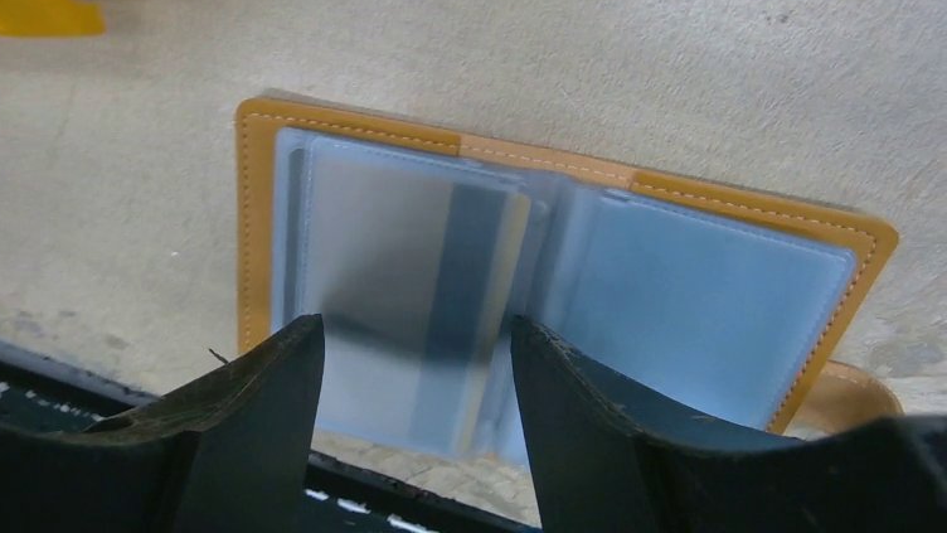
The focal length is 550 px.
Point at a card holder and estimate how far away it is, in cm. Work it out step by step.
Position in the image: (433, 243)
Edge pixels: (271, 274), (804, 363)
Size in the image = √((804 - 271)² + (363 - 274)²) = 540 px
Real size ≈ 14.5 cm
Distance = focal length · real size / size in the image = 550 · 14.5 / 540 = 14.8 cm
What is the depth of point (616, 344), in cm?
14.5
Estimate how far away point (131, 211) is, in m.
0.167
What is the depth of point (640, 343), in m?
0.144
